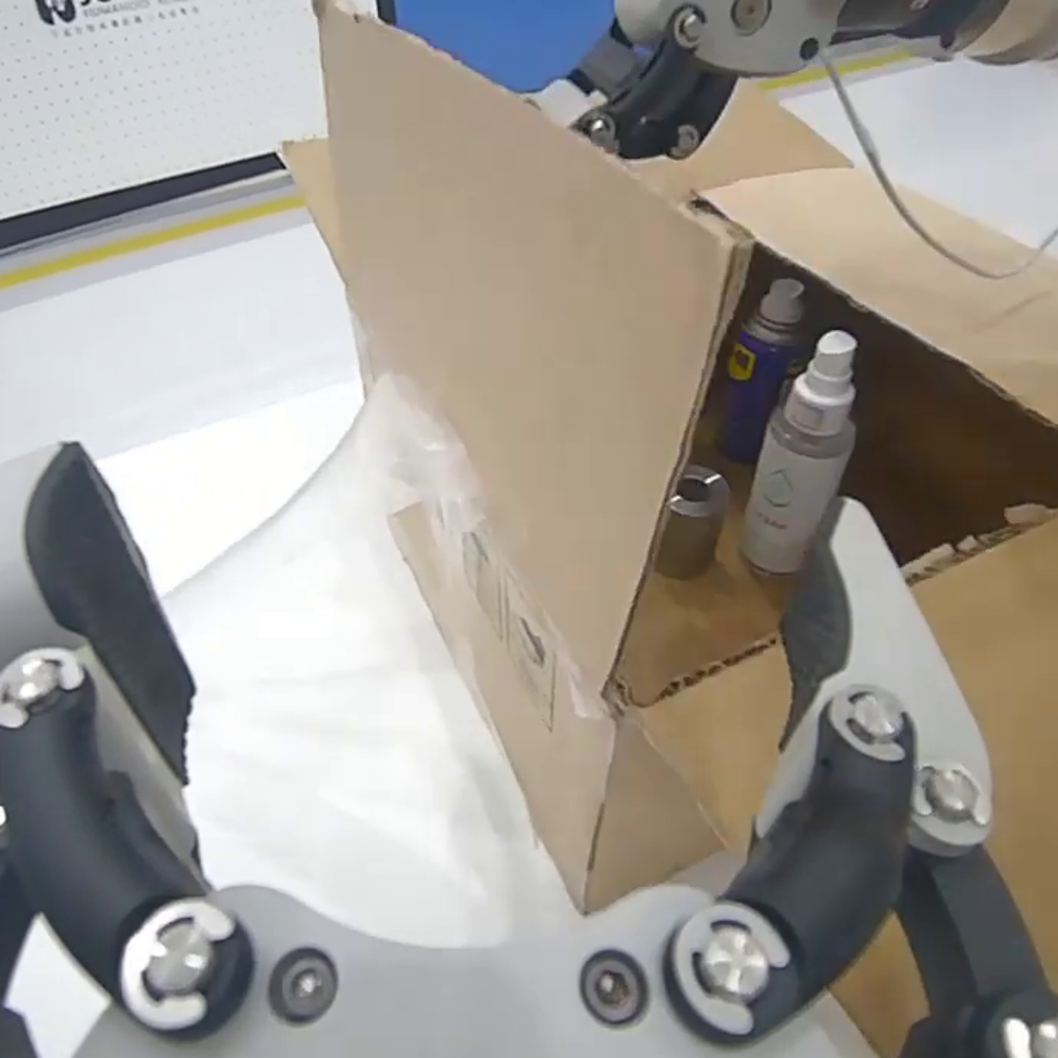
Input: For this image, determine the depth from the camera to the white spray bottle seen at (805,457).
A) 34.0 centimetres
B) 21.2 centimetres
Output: A) 34.0 centimetres
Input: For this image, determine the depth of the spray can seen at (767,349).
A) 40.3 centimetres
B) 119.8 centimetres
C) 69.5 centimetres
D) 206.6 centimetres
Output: A) 40.3 centimetres
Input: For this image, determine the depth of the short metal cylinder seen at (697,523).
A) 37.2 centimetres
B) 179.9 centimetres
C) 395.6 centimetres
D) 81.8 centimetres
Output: A) 37.2 centimetres
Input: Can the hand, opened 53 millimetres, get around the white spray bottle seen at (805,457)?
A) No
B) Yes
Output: B) Yes
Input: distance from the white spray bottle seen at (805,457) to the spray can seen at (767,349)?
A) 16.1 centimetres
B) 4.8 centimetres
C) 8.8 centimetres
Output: C) 8.8 centimetres
